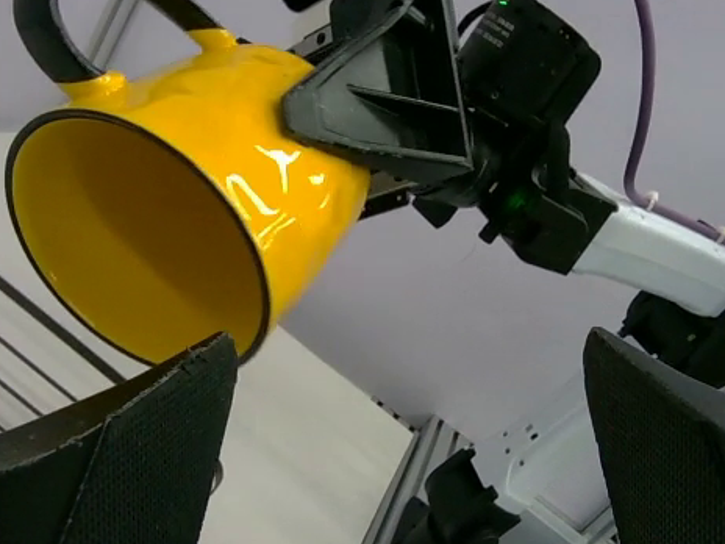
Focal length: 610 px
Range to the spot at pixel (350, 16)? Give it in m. Roughly 0.267 m from the viewpoint.
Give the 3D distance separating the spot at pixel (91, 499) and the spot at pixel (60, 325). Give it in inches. 24.1 in or so.
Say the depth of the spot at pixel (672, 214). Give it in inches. It's 17.7 in away.
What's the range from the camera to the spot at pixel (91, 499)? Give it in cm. Roughly 8.7 cm from the viewpoint.
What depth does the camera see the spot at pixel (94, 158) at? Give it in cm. 17.5 cm.
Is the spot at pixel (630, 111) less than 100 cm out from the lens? Yes
